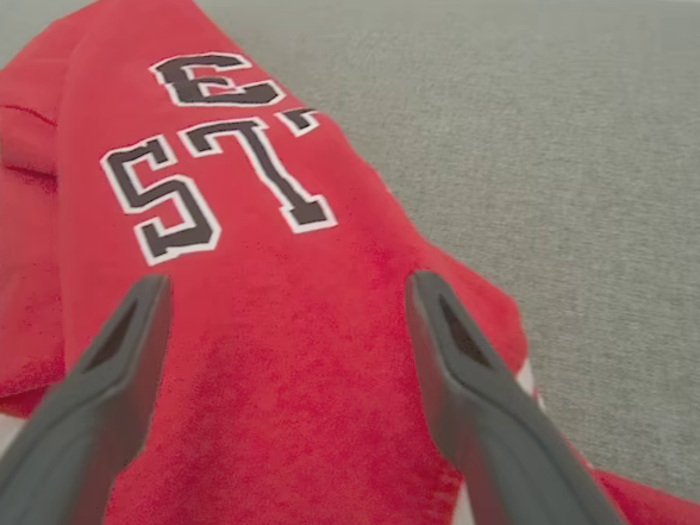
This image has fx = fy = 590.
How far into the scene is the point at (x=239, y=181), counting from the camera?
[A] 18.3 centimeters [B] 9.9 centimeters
[A] 18.3 centimeters
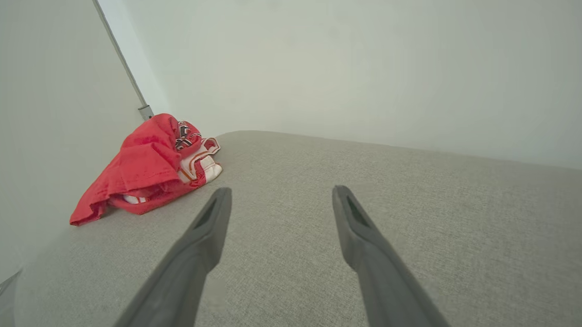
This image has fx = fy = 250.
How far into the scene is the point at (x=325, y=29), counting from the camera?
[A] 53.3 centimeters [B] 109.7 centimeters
[A] 53.3 centimeters
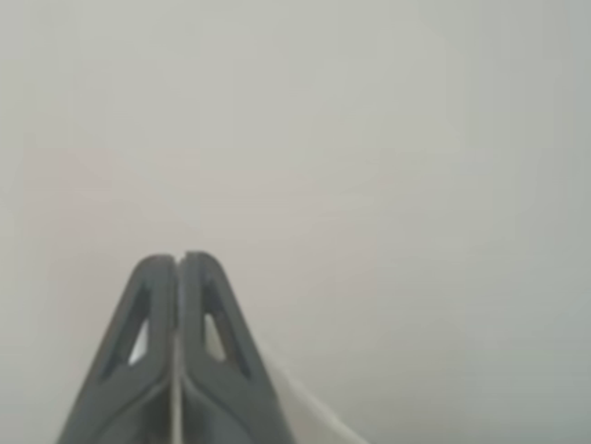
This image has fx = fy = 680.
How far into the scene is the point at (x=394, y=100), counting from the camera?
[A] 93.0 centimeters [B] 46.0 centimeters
[B] 46.0 centimeters
